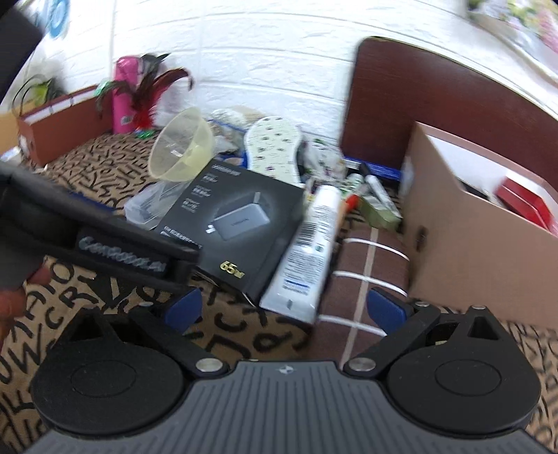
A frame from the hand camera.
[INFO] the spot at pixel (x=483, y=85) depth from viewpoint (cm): 28.9
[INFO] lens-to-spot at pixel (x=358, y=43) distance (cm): 35.0
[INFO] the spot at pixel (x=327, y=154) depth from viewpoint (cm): 34.4
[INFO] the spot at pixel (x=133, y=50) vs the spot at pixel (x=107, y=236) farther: spot at pixel (x=133, y=50)
